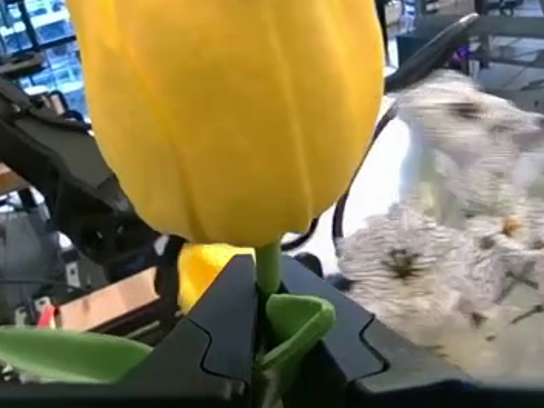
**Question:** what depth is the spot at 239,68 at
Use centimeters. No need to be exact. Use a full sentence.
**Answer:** The distance from the camera to the spot at 239,68 is 7 centimeters.

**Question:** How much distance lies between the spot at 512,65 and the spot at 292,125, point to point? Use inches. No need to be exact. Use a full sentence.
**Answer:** distance from the spot at 512,65 to the spot at 292,125 is roughly 157 inches

